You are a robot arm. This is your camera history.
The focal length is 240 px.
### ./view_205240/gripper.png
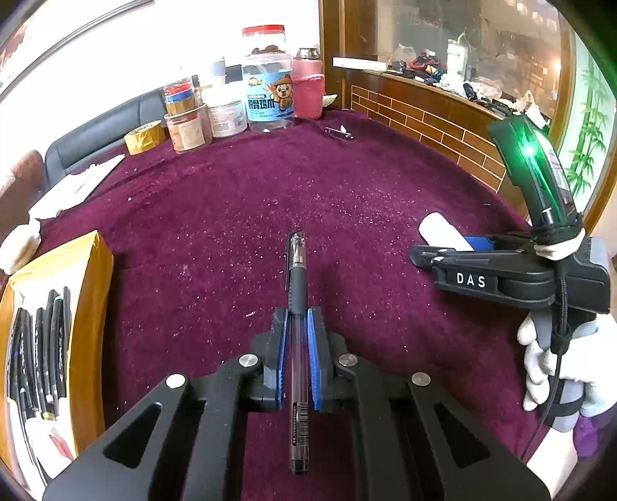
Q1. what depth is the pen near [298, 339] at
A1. 4.4 inches

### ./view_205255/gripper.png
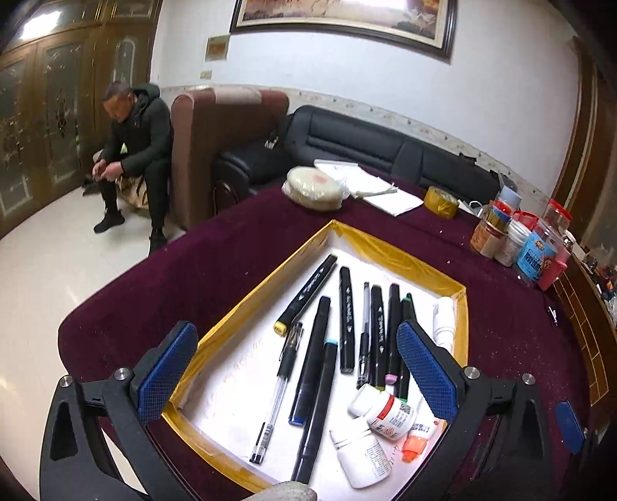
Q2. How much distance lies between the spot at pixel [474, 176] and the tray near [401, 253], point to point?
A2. 57.6 inches

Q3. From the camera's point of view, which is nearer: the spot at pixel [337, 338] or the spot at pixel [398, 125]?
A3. the spot at pixel [337, 338]

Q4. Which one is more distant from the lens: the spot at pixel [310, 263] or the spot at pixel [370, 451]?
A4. the spot at pixel [310, 263]

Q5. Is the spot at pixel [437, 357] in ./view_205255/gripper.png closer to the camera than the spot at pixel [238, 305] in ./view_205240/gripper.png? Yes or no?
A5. yes

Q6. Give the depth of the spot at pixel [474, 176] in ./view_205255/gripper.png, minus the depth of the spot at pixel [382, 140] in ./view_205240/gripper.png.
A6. 33.6 inches

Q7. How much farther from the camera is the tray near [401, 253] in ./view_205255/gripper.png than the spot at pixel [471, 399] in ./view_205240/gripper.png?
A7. 7.7 inches

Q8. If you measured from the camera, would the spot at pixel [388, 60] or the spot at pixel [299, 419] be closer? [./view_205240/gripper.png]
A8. the spot at pixel [299, 419]

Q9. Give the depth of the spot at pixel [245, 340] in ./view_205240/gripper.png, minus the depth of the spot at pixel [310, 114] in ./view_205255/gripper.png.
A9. -52.3 inches

